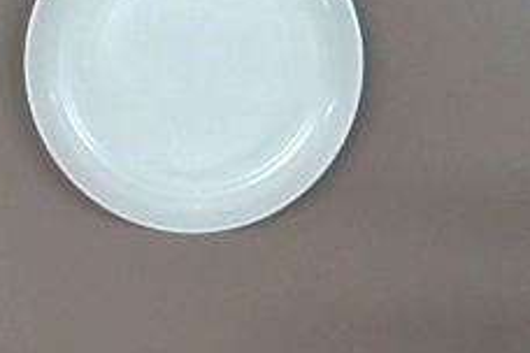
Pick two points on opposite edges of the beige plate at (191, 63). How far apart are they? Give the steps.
Real size ≈ 19.8 cm
Edges: (24, 63), (363, 63)
Size in pixels = 363 - 24 = 339 px
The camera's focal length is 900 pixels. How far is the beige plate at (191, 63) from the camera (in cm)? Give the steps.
Distance from the camera = focal length · real size / size in pixels = 900 · 19.8 / 339 = 52.6 cm
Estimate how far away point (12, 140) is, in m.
0.562
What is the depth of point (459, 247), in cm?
57.6
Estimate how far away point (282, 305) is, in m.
0.588
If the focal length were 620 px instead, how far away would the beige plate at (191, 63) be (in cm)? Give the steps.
Distance from the camera = focal length · real size / size in pixels = 620 · 19.8 / 339 = 36.2 cm
